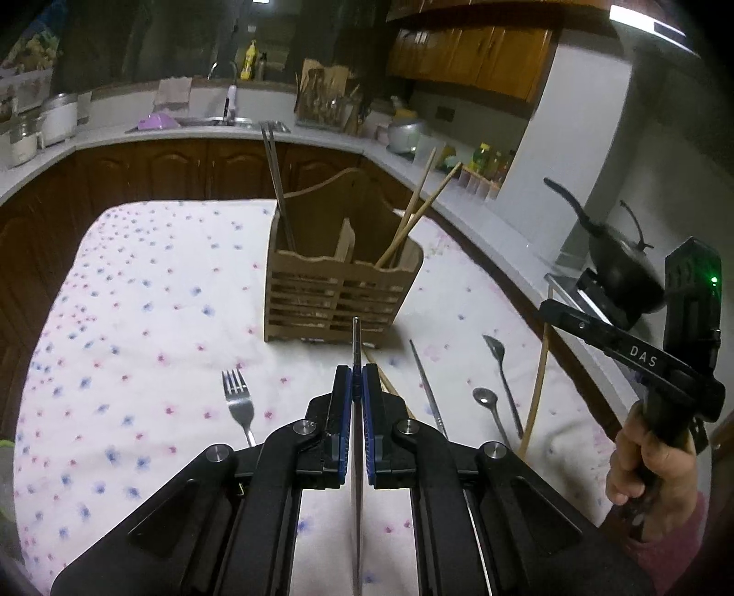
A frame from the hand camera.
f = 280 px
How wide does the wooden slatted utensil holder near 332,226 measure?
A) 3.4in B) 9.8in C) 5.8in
C) 5.8in
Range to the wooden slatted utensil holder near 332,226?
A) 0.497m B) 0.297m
B) 0.297m
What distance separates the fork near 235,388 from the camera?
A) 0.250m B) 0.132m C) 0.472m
A) 0.250m
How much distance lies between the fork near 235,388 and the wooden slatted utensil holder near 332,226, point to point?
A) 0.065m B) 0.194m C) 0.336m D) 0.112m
B) 0.194m
